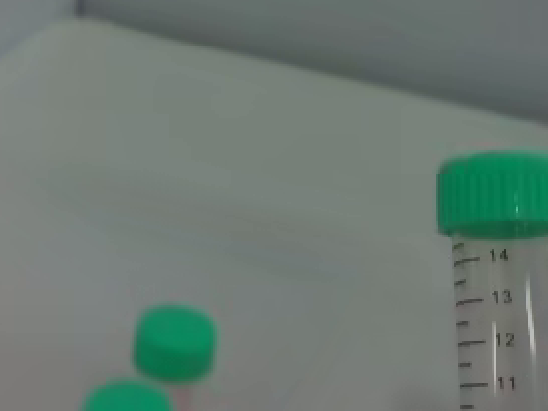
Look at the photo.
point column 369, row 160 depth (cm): 69.7
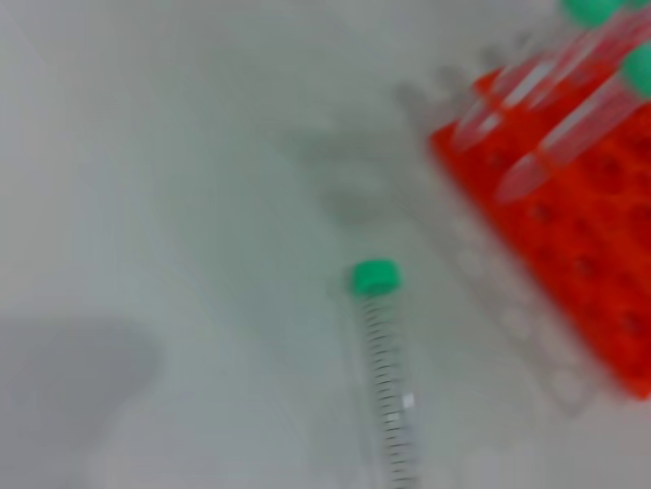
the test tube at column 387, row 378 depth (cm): 27.5
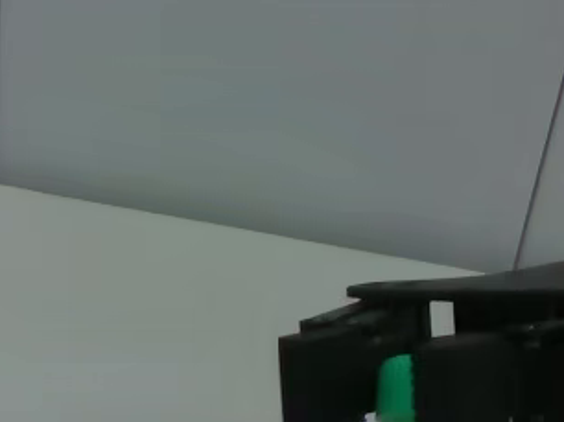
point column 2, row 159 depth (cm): 80.0
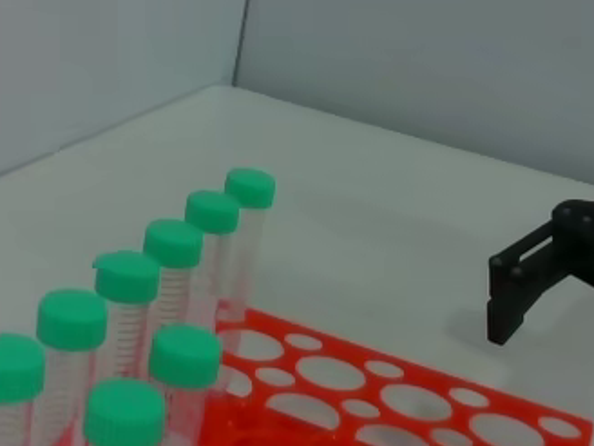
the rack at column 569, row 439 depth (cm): 43.6
